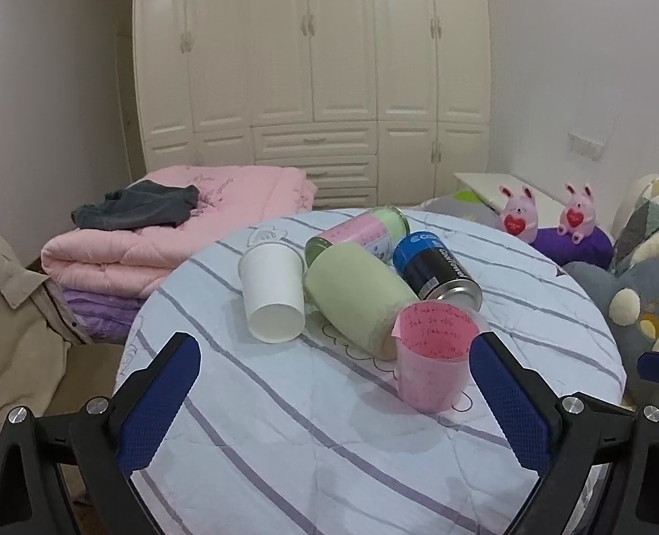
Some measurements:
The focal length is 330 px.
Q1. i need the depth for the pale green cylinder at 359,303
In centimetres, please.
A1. 26.5

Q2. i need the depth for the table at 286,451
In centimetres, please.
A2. 19.8

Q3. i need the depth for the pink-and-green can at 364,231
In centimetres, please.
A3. 37.2

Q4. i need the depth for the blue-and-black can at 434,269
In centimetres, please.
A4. 29.5

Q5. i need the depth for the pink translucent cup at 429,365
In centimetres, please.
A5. 19.2

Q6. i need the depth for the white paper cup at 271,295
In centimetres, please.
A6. 28.1

